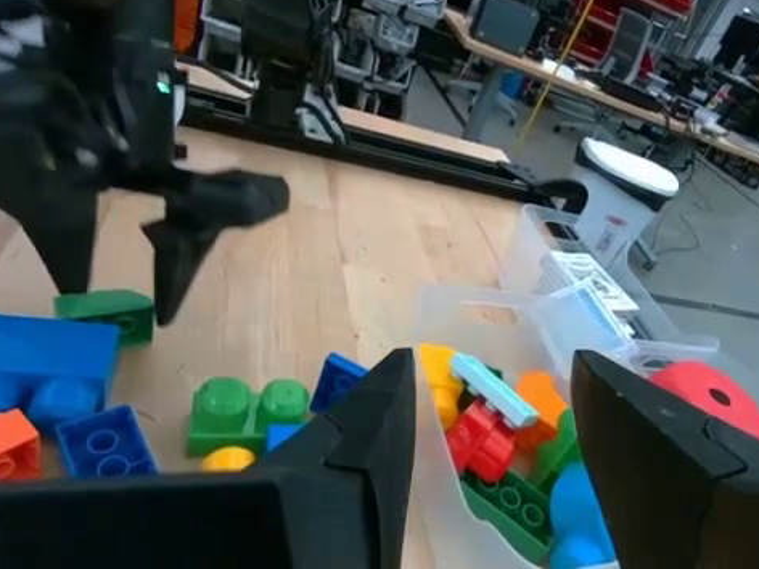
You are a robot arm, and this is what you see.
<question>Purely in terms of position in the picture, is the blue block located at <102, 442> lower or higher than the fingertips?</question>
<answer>Lower</answer>
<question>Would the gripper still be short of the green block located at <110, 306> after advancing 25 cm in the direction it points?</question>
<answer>Nope</answer>
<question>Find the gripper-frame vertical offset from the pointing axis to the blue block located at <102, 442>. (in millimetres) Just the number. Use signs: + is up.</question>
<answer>-103</answer>
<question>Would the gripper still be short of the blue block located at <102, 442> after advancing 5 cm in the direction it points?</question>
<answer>Yep</answer>
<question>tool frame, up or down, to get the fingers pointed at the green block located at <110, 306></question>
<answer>down</answer>
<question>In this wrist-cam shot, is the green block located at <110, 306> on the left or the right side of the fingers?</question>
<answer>left</answer>
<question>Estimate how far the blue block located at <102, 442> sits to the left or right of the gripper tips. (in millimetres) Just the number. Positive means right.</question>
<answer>-178</answer>
